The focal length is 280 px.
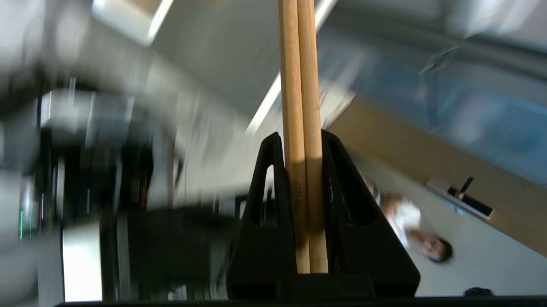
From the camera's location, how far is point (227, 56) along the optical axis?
0.342 metres

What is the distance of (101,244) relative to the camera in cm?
47.5

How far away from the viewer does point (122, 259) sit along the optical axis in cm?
48.3

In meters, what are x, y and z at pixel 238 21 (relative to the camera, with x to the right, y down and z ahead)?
(-0.044, -0.168, 0.340)

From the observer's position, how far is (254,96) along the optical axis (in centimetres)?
31.2

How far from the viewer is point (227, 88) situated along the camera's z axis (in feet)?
1.106

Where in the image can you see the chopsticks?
(301,85)

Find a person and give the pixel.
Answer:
[422, 243]

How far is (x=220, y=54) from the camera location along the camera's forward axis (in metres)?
0.349

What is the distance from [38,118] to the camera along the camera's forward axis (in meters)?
0.630

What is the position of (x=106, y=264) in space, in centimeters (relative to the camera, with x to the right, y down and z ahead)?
(-28.8, 18.3, 47.2)

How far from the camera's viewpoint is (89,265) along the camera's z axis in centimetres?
45.4
